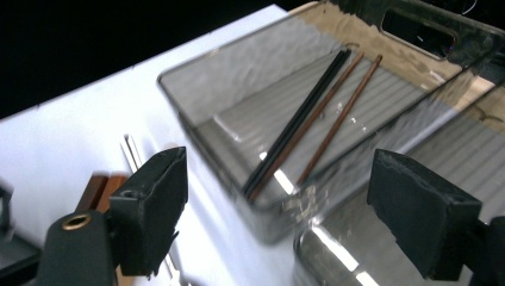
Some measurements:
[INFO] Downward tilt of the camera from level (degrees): 53°
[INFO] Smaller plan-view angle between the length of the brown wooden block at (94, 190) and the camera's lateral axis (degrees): 85°
